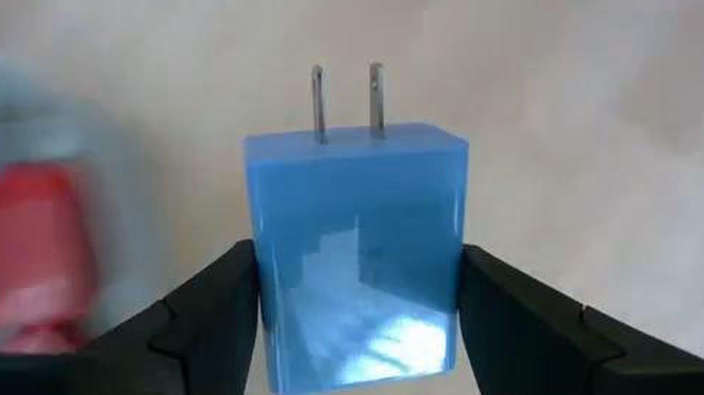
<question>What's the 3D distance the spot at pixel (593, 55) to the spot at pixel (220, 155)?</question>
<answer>17.4 cm</answer>
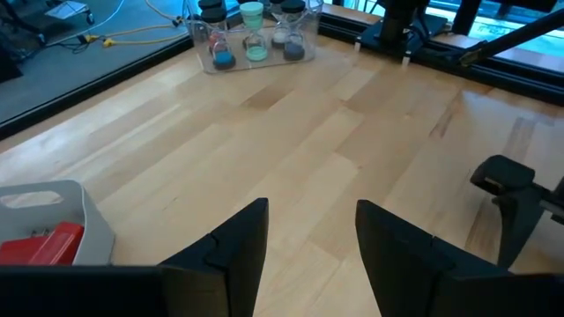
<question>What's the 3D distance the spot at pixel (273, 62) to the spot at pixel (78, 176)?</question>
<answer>38.8 cm</answer>
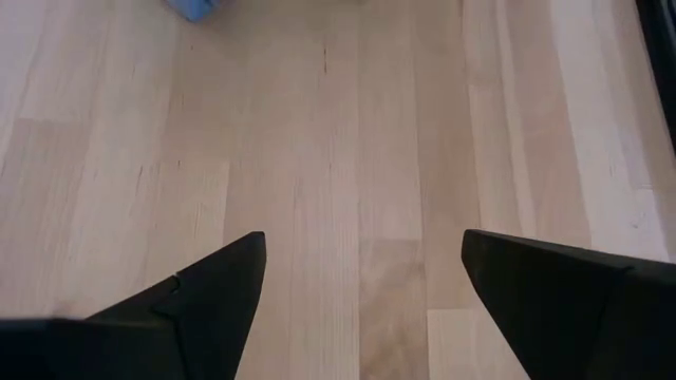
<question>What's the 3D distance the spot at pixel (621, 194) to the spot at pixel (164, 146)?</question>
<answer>36.3 cm</answer>
